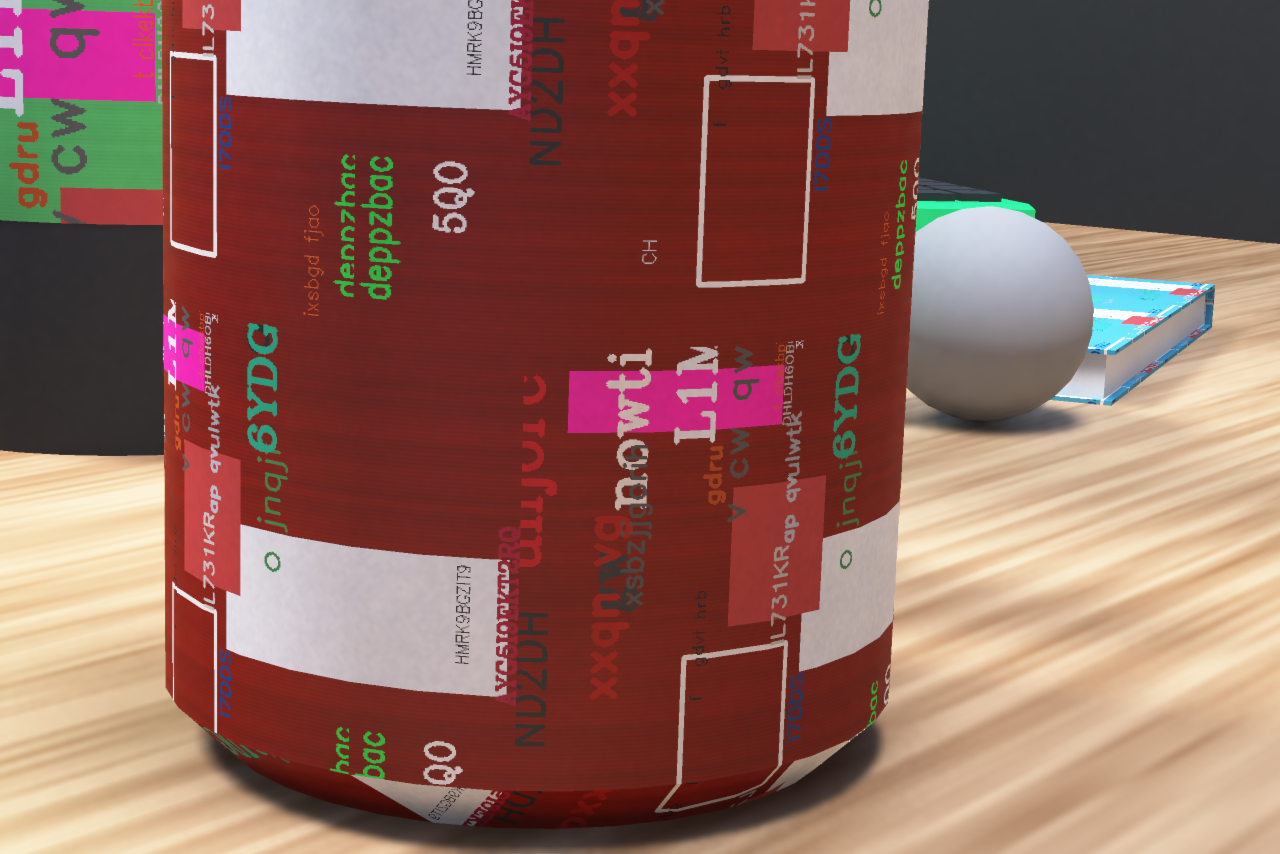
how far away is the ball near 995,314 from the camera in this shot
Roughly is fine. Around 17 inches
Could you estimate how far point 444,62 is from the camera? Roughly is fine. Around 8 inches
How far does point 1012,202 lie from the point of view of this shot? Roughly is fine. Around 33 inches
